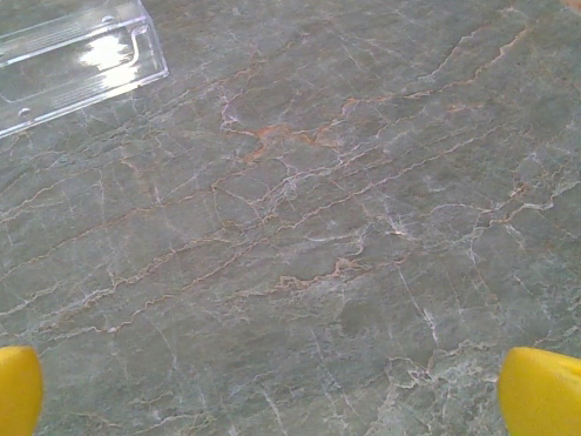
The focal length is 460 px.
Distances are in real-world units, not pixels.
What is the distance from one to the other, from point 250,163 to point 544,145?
5.48 inches

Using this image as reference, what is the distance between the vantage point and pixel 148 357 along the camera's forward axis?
0.163m

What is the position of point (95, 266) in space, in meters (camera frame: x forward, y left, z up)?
(0.185, 0.080, -0.020)

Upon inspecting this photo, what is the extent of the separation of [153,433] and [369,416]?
7.0 cm

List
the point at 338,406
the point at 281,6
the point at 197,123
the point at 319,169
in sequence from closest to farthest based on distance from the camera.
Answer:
1. the point at 338,406
2. the point at 319,169
3. the point at 197,123
4. the point at 281,6

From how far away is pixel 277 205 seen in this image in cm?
20.2

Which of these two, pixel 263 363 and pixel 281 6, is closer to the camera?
pixel 263 363

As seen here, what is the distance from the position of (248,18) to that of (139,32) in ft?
0.233

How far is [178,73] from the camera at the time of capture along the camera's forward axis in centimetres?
26.1

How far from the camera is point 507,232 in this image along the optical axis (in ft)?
0.627

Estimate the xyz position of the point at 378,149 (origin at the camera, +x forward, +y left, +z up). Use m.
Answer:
(0.220, -0.042, 0.033)

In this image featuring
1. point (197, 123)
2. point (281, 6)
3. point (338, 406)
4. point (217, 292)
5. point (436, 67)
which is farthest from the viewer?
point (281, 6)

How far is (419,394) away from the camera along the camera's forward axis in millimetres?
154

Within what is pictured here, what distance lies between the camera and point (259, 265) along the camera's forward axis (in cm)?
18.4

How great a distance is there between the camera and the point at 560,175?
20.8 cm

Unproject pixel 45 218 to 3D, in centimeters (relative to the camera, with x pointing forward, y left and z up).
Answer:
(20.0, 11.0, 0.0)

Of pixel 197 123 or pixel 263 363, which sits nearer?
pixel 263 363

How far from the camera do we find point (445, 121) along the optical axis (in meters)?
0.231

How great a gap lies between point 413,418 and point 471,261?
0.065 metres

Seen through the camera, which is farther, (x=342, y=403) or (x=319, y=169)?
(x=319, y=169)

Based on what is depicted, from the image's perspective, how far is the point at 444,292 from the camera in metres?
0.176

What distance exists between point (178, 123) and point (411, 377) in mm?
162

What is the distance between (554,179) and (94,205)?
0.207 meters
